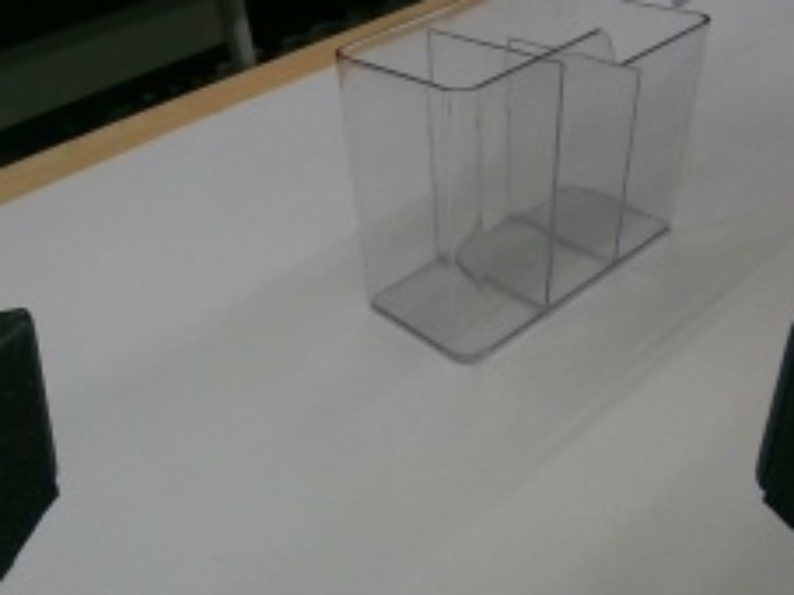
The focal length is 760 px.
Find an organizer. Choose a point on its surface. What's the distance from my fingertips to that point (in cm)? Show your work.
Where the fingertips would meet: at (417, 388), depth ≈ 11.2 cm
Organizer: at (515, 99), depth ≈ 22.4 cm
Forward = object depth − fingertip depth = 22.4 − 11.2 = 11.2 cm
Right of the fingertips ≈ 3.9 cm
Down from the fingertips ≈ -8.3 cm
Total distance = √(forward² + right² + down²) = √(11.2² + 3.9² + (-8.3)²) = 14.5 cm
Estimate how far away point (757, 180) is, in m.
0.35
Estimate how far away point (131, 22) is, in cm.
174.7
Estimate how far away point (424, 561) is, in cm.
22.1
